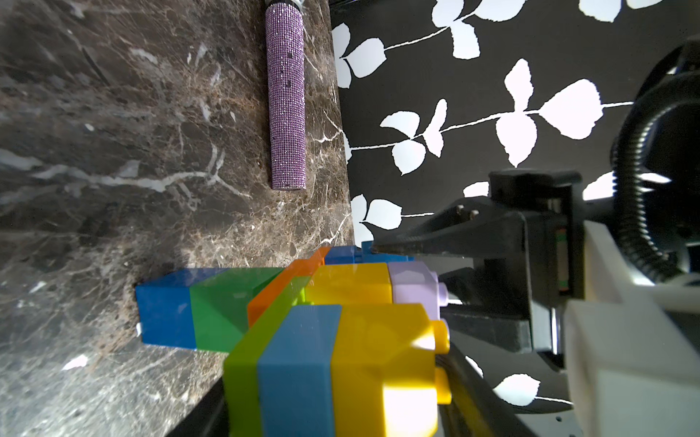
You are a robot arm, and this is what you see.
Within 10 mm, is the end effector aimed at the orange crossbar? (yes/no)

No

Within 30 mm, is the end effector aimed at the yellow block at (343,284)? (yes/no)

Yes

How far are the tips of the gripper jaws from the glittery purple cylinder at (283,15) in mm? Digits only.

298

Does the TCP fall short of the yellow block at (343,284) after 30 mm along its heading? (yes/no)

No

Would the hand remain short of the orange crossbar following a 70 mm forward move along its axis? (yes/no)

No

